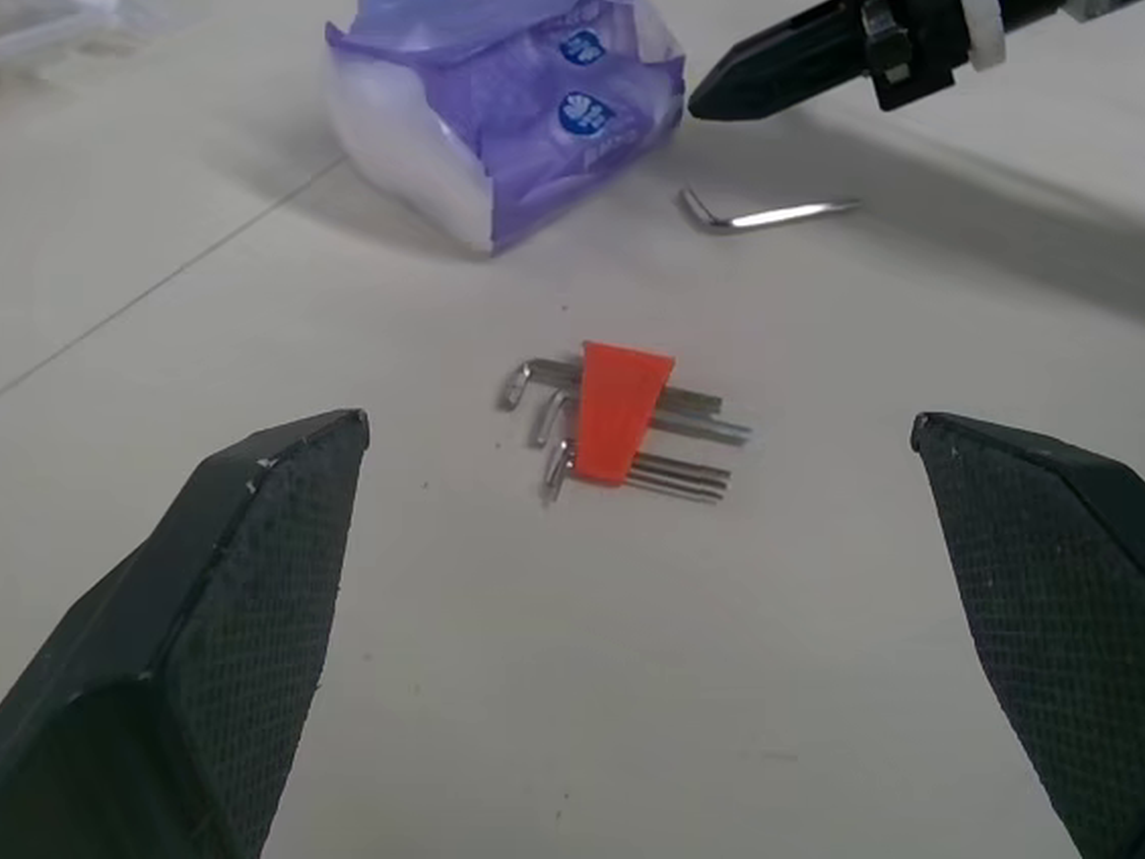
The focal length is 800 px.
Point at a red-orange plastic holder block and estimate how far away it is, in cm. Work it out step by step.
Pixel: (622, 382)
Edge pixels: (579, 408), (648, 422)
Apparent size = √((648 - 579)² + (422 - 408)²) = 70 px
Actual size ≈ 2.1 cm
Depth = focal length × actual size / apparent size = 800 × 2.1 / 70 = 24.0 cm
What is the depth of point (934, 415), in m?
0.097
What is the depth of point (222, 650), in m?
0.064
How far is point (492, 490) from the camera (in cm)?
22.1
